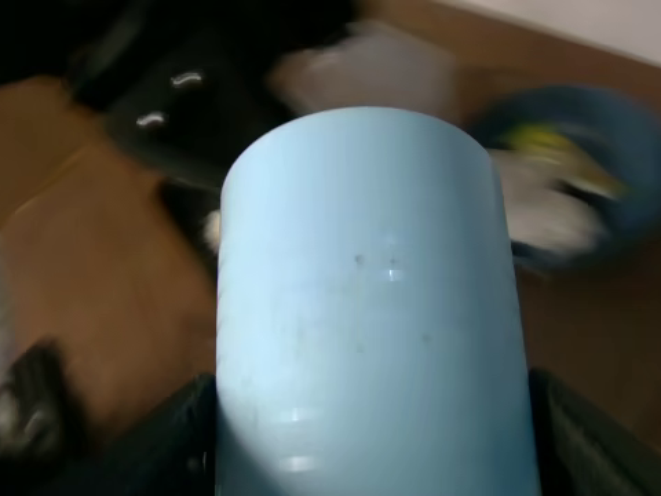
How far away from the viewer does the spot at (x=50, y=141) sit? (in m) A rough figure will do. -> 0.85 m
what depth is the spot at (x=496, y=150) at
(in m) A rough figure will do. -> 0.45 m
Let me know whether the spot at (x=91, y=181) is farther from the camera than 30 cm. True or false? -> true
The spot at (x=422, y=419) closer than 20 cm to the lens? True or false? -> true
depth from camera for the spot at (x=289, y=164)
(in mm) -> 92 mm
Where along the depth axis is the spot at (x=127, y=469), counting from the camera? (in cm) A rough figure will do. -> 6 cm
